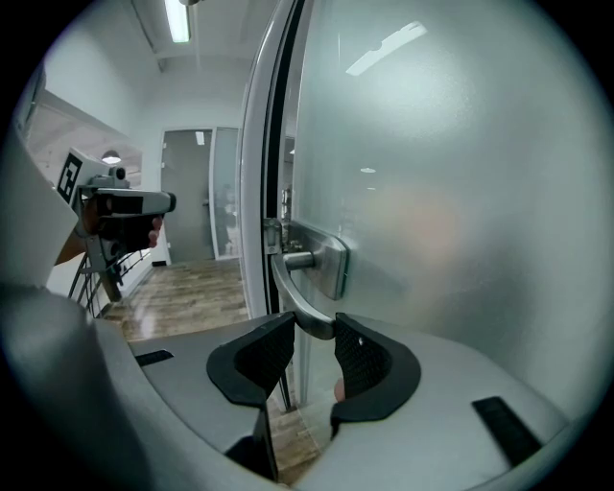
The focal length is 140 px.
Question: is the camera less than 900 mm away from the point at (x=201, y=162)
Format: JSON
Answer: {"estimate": false}

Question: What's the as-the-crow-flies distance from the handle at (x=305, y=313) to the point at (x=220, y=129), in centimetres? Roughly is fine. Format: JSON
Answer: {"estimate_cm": 272}

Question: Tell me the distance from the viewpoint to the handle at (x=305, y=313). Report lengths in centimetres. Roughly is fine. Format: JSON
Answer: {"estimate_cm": 10}

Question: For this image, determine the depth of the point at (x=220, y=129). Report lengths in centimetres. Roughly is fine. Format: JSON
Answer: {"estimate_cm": 165}

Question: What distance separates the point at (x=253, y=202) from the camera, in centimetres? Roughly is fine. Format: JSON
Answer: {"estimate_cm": 22}

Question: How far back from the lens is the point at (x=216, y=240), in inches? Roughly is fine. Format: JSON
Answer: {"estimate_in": 85}

